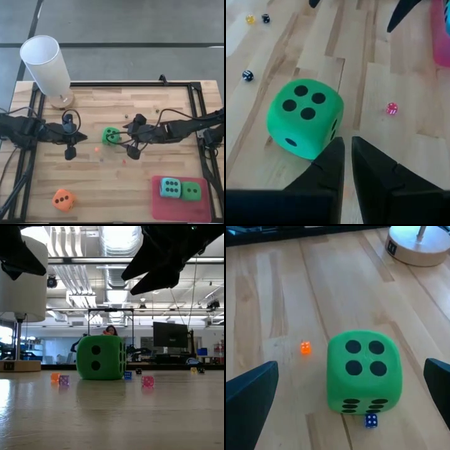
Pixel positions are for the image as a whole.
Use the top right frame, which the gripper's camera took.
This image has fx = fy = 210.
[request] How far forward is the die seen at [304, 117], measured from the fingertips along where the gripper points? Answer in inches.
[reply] The fingertips would draw level with the die seen at [304, 117] after a forward move of 5.2 inches.
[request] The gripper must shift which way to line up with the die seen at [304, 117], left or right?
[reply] The side of the gripper that the die seen at [304, 117] is on is the left.
